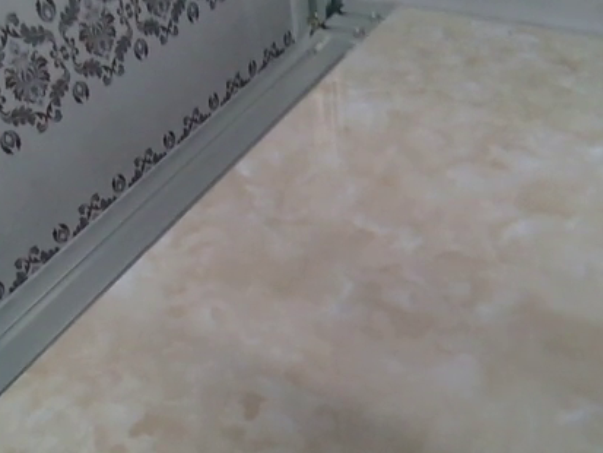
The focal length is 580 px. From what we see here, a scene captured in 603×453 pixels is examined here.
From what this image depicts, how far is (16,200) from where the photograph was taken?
13.97 inches

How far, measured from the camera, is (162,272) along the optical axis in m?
0.311

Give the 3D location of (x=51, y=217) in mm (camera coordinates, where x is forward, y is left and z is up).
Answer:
(380, 168, 6)

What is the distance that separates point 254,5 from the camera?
0.506 metres

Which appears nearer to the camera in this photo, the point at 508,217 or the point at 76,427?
the point at 76,427

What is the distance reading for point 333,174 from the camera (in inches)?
14.06

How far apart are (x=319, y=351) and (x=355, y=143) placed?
0.521ft

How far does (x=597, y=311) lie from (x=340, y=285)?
0.394 feet

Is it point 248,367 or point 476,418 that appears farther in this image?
point 248,367

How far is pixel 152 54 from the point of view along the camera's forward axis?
16.56 inches

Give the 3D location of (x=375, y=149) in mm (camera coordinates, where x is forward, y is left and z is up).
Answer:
(370, -47, 48)

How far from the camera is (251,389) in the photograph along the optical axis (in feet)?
0.836

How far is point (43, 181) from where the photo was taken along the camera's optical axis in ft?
1.207

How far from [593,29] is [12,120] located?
425mm

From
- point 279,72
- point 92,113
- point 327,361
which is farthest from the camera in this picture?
point 279,72

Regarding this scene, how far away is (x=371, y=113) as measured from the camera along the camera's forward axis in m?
0.400

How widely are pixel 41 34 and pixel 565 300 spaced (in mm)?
322

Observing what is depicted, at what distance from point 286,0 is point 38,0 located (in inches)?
10.29

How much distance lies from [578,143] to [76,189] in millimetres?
324

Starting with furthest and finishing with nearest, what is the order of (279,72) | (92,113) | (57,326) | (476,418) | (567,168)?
(279,72)
(92,113)
(567,168)
(57,326)
(476,418)

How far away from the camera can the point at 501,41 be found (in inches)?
17.64

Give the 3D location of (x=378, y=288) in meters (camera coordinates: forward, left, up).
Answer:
(0.290, -0.039, -0.032)

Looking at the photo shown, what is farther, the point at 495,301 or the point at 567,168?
the point at 567,168
